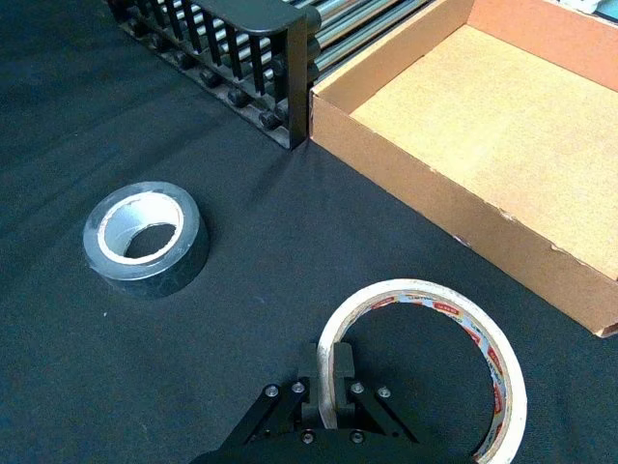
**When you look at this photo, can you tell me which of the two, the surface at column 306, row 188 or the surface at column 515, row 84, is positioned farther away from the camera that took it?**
The surface at column 515, row 84

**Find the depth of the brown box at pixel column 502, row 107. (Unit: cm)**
27.5 cm

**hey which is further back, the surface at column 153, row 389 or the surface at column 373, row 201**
The surface at column 373, row 201

